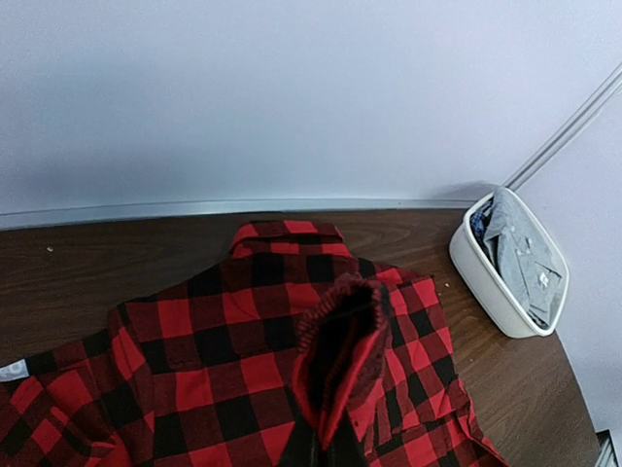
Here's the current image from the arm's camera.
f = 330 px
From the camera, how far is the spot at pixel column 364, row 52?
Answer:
roughly 31.8 cm
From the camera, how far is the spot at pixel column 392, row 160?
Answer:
roughly 51.2 cm
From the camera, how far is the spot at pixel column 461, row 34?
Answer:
roughly 32.6 cm
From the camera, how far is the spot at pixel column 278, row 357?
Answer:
roughly 33.8 cm
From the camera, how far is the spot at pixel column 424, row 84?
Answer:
roughly 38.8 cm
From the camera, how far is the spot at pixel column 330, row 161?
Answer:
roughly 46.3 cm
